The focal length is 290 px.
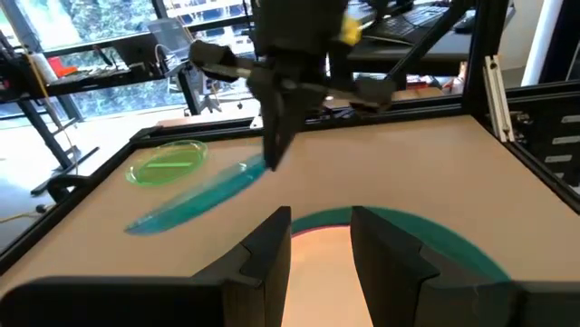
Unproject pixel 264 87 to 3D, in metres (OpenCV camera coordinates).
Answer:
(-0.024, -0.068, 0.253)

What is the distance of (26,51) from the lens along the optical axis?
5.813 feet

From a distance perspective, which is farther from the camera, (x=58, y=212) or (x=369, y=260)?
(x=58, y=212)

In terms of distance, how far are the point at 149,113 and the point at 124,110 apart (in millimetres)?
284

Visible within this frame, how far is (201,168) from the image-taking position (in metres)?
0.55

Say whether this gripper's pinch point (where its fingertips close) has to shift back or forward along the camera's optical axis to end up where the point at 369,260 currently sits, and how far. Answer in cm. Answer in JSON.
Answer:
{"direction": "back", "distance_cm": 2.4}

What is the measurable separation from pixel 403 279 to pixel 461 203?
0.36 metres

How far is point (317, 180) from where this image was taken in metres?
0.46

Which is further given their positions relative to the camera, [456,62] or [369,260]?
[456,62]

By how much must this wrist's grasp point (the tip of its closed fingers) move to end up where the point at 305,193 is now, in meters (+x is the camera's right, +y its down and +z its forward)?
(0.010, 0.021, 0.330)

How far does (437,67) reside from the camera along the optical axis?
0.72 meters

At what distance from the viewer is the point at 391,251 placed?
0.07 m

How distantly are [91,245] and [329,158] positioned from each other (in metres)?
0.39

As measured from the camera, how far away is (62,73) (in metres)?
2.12

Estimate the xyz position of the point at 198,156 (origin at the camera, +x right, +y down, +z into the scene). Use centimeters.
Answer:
(-18.7, -1.9, 58.6)

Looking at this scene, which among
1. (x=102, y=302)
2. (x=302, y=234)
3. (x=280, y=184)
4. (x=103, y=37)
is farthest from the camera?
(x=103, y=37)

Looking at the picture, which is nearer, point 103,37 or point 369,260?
point 369,260

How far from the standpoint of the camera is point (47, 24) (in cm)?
297.1

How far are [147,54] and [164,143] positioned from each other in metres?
1.62

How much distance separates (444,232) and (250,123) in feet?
1.56

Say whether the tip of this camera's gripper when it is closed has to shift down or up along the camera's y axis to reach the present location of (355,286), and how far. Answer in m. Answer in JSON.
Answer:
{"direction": "down", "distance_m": 0.089}

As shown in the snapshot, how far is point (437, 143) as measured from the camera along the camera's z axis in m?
0.50

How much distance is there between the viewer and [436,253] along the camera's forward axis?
7.0cm

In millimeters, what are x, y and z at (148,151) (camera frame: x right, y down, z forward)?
(-321, -33, 650)

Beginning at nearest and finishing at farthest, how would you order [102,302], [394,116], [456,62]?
1. [102,302]
2. [394,116]
3. [456,62]

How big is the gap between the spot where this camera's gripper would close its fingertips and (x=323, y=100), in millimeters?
169

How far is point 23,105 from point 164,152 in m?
2.37
